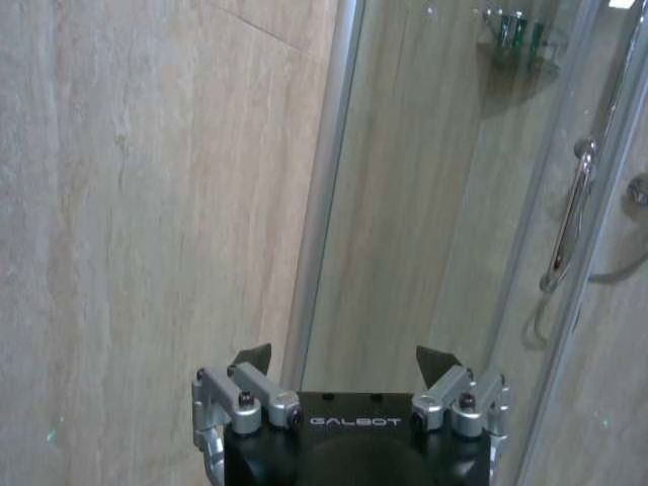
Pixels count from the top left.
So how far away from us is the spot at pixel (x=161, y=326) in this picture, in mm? ~525 millimetres.
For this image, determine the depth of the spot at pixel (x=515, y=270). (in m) ~0.461 metres.
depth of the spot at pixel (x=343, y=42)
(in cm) ~62.0 centimetres.
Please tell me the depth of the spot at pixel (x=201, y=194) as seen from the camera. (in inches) ~20.3 inches.
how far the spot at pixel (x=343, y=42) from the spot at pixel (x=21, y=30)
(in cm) ~45.7 centimetres.
